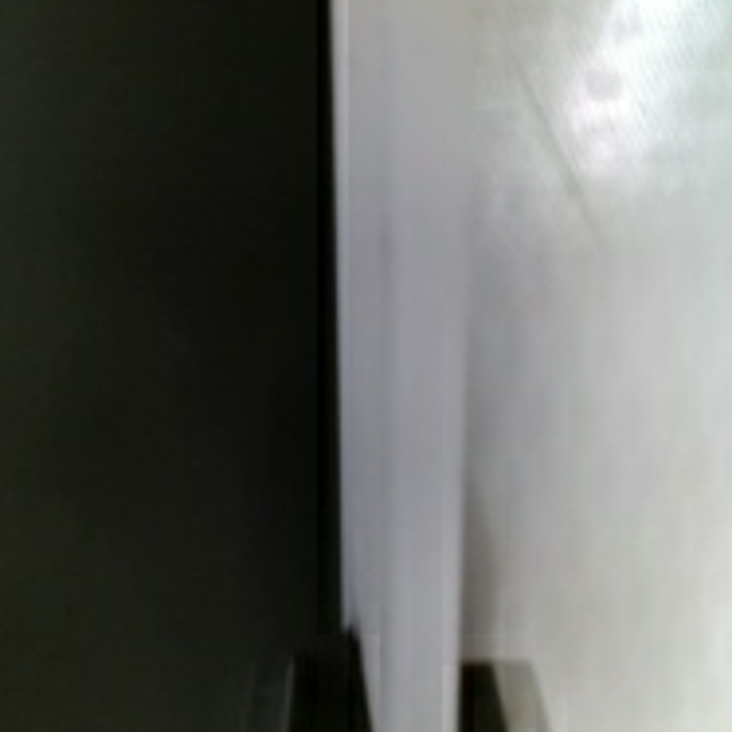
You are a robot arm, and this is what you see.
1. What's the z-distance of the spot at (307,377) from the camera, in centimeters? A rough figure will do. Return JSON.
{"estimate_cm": 11}
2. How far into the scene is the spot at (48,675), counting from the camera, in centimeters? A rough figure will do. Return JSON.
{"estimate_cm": 11}
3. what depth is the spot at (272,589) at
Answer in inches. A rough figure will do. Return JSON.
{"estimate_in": 5}
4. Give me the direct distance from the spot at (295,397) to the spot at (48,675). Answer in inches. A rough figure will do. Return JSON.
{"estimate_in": 2}
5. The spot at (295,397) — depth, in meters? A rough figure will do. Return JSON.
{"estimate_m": 0.11}
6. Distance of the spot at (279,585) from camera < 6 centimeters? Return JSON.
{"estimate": false}
